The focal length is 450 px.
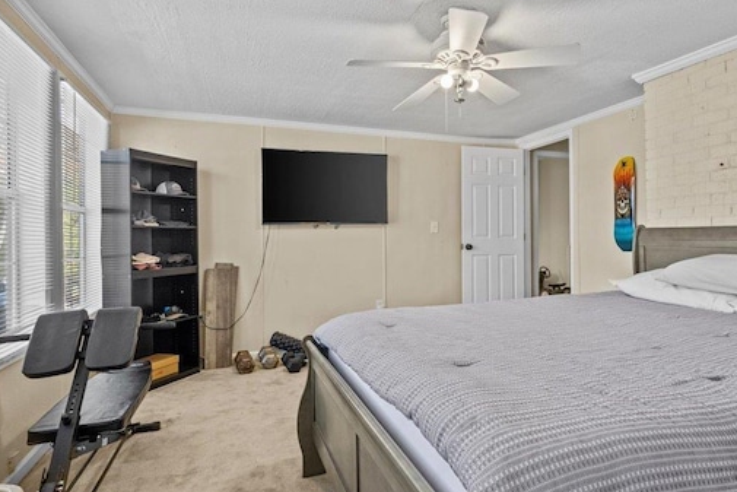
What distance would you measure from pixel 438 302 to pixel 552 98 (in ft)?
8.18

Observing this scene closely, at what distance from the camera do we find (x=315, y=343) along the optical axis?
2285mm

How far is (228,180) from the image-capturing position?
14.7 feet

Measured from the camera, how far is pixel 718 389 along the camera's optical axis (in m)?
1.05

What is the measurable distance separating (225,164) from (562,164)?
4.50 meters

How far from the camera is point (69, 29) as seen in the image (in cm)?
269

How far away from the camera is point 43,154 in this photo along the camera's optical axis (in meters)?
2.80

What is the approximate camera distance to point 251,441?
2.67 m

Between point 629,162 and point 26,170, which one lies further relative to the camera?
point 629,162

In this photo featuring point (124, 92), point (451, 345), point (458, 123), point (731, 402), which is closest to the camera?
point (731, 402)

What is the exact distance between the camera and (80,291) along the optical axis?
3.42 meters

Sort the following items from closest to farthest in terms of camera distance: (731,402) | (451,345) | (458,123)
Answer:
(731,402), (451,345), (458,123)

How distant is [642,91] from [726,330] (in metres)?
2.48

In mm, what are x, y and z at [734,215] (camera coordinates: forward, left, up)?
(2692, -2309, 193)

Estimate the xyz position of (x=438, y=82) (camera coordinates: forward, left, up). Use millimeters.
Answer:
(2522, -399, 919)

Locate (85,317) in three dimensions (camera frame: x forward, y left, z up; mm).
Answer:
(2067, 1213, -308)

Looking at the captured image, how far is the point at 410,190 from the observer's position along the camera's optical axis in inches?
199

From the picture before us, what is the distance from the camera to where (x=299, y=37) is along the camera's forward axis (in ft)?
8.77

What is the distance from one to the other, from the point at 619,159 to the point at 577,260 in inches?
41.7

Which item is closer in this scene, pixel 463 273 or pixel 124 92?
pixel 124 92

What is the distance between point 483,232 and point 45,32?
13.5ft

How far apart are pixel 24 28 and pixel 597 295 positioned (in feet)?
11.7

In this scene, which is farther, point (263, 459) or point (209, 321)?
point (209, 321)
